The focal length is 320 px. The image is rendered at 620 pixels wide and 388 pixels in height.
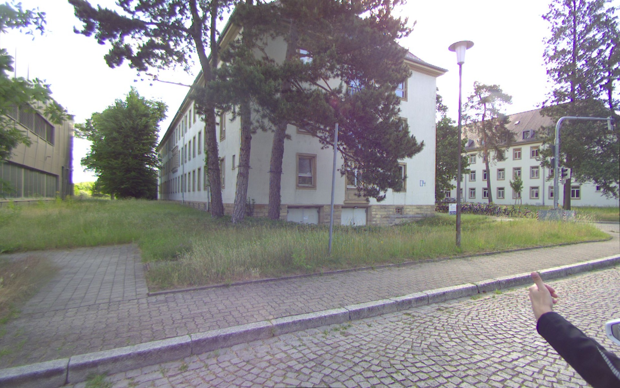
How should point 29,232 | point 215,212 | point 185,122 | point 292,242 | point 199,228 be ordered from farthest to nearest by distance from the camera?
point 185,122, point 215,212, point 199,228, point 29,232, point 292,242

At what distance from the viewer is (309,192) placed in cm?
2113

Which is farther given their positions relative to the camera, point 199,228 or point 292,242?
point 199,228

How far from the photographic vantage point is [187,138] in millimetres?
36832

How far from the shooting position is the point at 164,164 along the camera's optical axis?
60.0 meters

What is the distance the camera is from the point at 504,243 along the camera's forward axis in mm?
9389

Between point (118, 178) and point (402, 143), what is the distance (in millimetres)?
42021

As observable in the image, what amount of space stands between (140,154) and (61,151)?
50.4ft

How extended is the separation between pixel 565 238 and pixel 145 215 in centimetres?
1775

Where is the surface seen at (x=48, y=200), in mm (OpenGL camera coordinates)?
(-19319, -324, -23266)

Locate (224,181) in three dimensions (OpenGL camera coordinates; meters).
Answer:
(-6.17, 1.02, -22.38)

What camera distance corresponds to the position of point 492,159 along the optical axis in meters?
63.2

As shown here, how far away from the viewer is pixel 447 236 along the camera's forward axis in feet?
29.6

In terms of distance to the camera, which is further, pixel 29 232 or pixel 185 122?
pixel 185 122

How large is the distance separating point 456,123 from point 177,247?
7.62 metres

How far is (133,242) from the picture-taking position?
9.16m

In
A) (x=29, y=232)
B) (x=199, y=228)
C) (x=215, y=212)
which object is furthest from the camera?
(x=215, y=212)

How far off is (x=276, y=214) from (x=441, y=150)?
93.4ft

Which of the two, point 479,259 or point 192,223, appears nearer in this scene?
point 479,259

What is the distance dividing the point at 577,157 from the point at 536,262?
1161 inches

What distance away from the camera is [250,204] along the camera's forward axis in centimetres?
1905

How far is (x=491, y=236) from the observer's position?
31.8 feet

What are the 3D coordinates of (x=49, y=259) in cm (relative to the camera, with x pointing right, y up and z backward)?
(-587, -136, -712)
